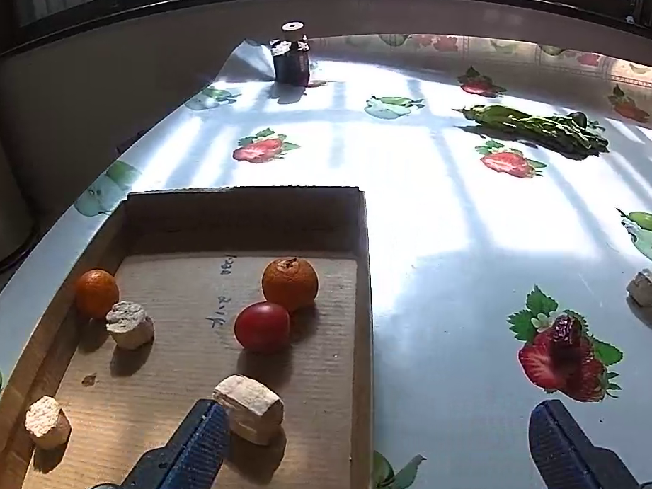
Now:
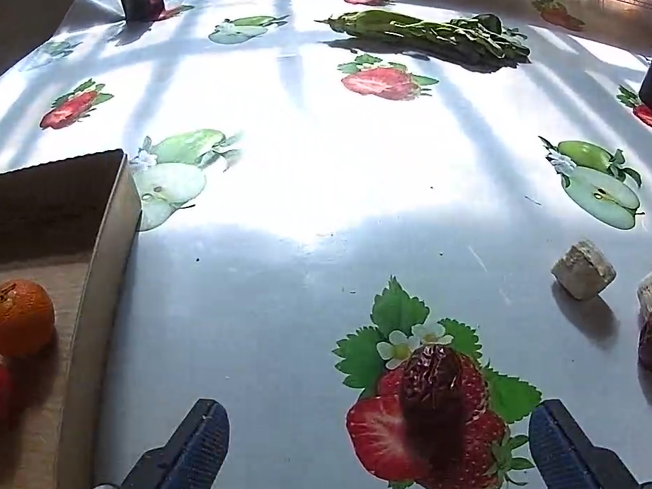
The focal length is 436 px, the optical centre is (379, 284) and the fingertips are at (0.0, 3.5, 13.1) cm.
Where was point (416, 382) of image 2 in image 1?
[560, 331]
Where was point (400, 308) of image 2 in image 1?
[541, 302]
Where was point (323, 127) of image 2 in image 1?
[476, 192]
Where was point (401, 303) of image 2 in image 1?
[541, 299]
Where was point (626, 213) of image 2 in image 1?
out of view
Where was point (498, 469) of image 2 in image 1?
[601, 388]
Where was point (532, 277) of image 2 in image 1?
[614, 291]
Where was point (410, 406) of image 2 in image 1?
[555, 348]
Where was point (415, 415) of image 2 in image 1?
[557, 353]
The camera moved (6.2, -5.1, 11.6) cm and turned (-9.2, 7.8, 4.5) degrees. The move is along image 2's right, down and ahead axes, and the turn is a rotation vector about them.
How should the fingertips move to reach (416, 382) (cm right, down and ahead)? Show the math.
Same point in image 1: (560, 331)
Lens distortion: small
Without the rotation = (560, 331) rotated by (9.2, -7.8, -4.5) degrees = (494, 249)
Parallax in y = 249 - 382 = -133 px
Pixels from centre = 249 - 284 = -35 px
Depth = (focal length × move down - pixels from centre × move ahead) / parallax = (436 × (-5.1) - (-35) × 11.6) / (-133) = (-2223.6 - (-406)) / (-133) = -1817.6 / (-133) = 13.7 cm
Right of the camera = (x - centre x) × depth / focal length = (416 - 379) × 13.7 / 436 = 1.2 cm
Down from the camera = (y - centre y) × depth / focal length = (382 - 284) × 13.7 / 436 = 3.1 cm
Offset = (right, down, depth) - fingertips = (1.2, 3.1, 13.7) - (0.0, 3.5, 13.1) = (1.2, -0.4, 0.6) cm
If I closed now, would that point be between the fingertips? maybe
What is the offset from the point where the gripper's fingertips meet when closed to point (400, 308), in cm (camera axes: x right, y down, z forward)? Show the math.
Same point in image 1: (541, 302)
Lens distortion: small
Without the rotation = (541, 302) rotated by (9.2, -7.8, -4.5) degrees = (475, 222)
Parallax in y = 222 - 308 = -86 px
Pixels from centre = 222 - 284 = -62 px
Depth = (focal length × move down - pixels from centre × move ahead) / parallax = (436 × (-5.1) - (-62) × 11.6) / (-86) = (-2223.6 - (-719.2)) / (-86) = -1504.4 / (-86) = 17.5 cm
Right of the camera = (x - centre x) × depth / focal length = (400 - 379) × 17.5 / 436 = 0.8 cm
Down from the camera = (y - centre y) × depth / focal length = (308 - 284) × 17.5 / 436 = 1.0 cm
Offset = (right, down, depth) - fingertips = (0.8, 1.0, 17.5) - (0.0, 3.5, 13.1) = (0.8, -2.5, 4.4) cm
If I closed now, would that point be between the fingertips? no
